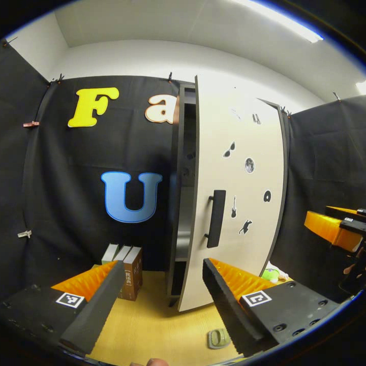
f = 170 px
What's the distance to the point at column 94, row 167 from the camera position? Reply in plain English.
The point at column 94, row 167 has a depth from the camera of 29.8 inches.
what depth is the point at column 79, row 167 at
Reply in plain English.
The distance between the camera and the point at column 79, row 167 comes out to 28.9 inches.
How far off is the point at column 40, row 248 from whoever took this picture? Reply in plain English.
Relative to the camera, the point at column 40, row 248 sits at a depth of 22.9 inches.
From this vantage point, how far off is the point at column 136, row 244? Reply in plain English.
The range from the camera to the point at column 136, row 244 is 33.5 inches.
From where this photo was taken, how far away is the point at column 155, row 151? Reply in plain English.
The z-distance from the camera to the point at column 155, row 151 is 33.3 inches.
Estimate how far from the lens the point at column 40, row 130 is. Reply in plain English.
The distance between the camera and the point at column 40, row 130 comes out to 23.4 inches.
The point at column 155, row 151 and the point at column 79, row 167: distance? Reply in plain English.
The vector from the point at column 155, row 151 to the point at column 79, row 167 has a length of 16.9 inches.
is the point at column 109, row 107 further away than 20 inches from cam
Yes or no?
yes
